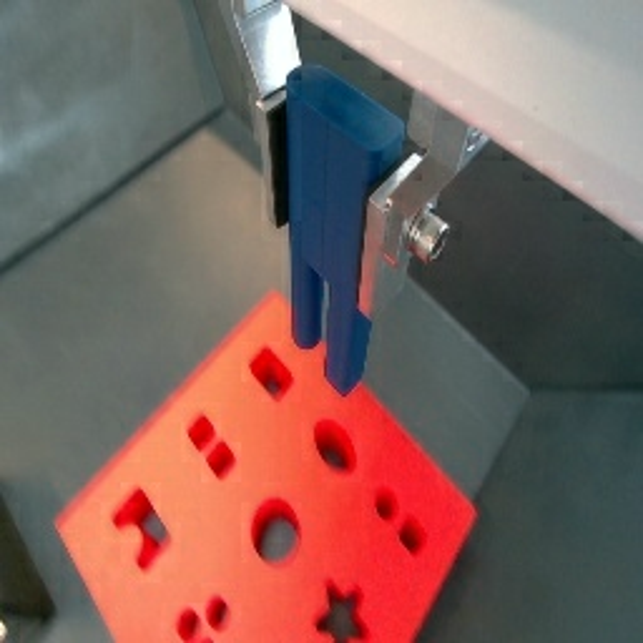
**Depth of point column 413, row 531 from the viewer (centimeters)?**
~31.1 cm.

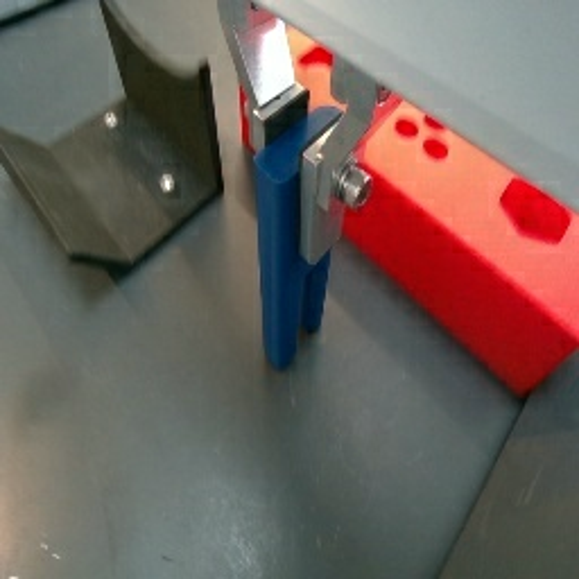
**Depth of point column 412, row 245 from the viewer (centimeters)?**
~20.1 cm.

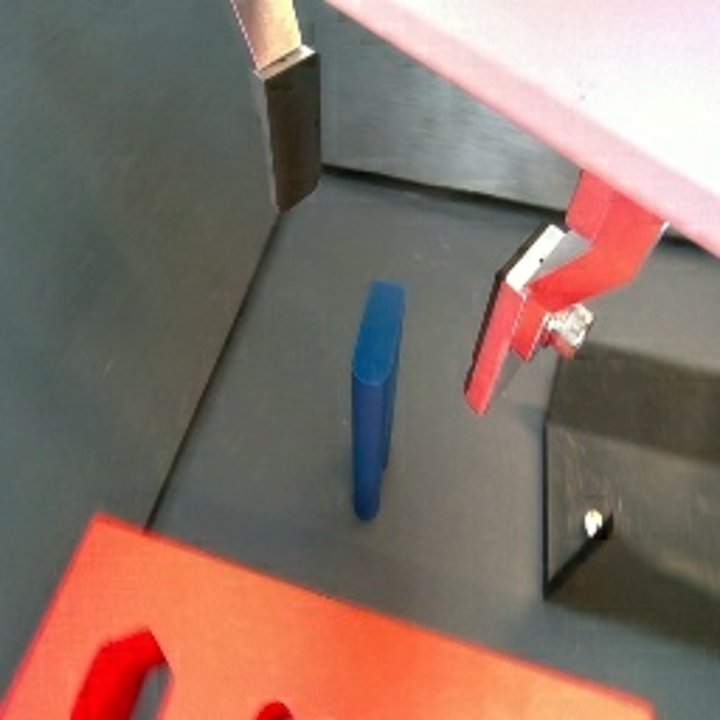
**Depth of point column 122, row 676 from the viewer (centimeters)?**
~18.4 cm.

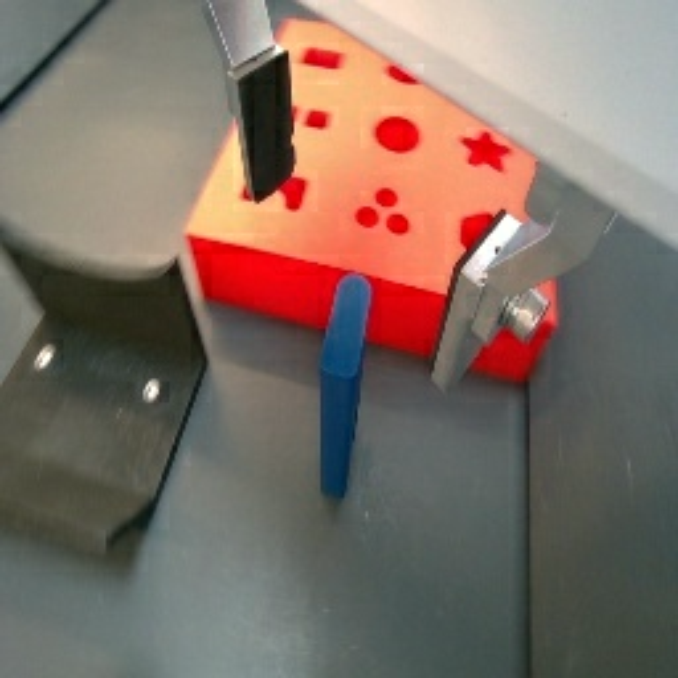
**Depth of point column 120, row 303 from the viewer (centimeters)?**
~24.7 cm.

